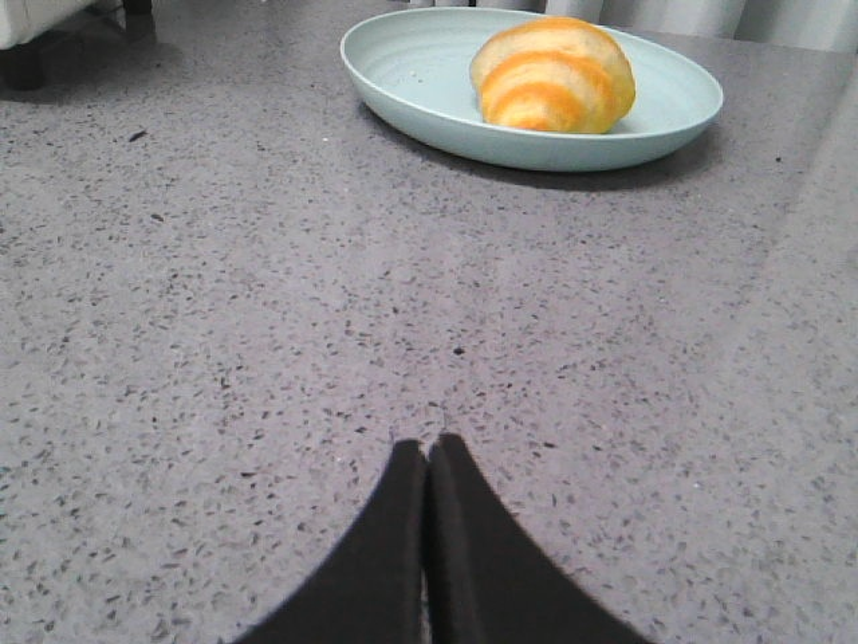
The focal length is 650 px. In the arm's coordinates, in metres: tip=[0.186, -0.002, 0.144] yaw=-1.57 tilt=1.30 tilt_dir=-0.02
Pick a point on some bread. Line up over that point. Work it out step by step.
Bread: pixel (553, 75)
Going straight down, the gripper lands at: (427, 609)
Gap right in the image ≈ 0.060 m
Gap up in the image ≈ 0.236 m
Image right, in the arm's axes = (cos(yaw), sin(yaw)) = (cos(-1.57), sin(-1.57)) = (0.001, -1.000)
Image up, in the arm's axes = (-sin(yaw), cos(yaw)) = (1.000, 0.001)
Move = gap right * image right + gap up * image up = 0.060 * (0.001, -1.000) + 0.236 * (1.000, 0.001) = (0.236, -0.060) m
Goal = tip + move = (0.186, -0.002) + (0.236, -0.060) = (0.422, -0.062) m
Distance to move = sqrt(0.236^2 + (-0.060)^2) = 0.244 m
Lined up before moving (within 0.02 m)? 0.244 >= 0.02, so no
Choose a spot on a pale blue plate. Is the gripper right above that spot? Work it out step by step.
Pale blue plate: pixel (404, 69)
Going straight down, the gripper lands at: (427, 609)
Gap right in the image ≈ -0.010 m
Gap up in the image ≈ 0.332 m
Image right, in the arm's axes = (cos(yaw), sin(yaw)) = (cos(-1.57), sin(-1.57)) = (0.001, -1.000)
Image up, in the arm's axes = (-sin(yaw), cos(yaw)) = (1.000, 0.001)
Move = gap right * image right + gap up * image up = -0.010 * (0.001, -1.000) + 0.332 * (1.000, 0.001) = (0.332, 0.010) m
Goal = tip + move = (0.186, -0.002) + (0.332, 0.010) = (0.518, 0.008) m
Distance to move = sqrt(0.332^2 + 0.010^2) = 0.332 m
Lined up (within 0.02 m)? 0.332 >= 0.02, so no
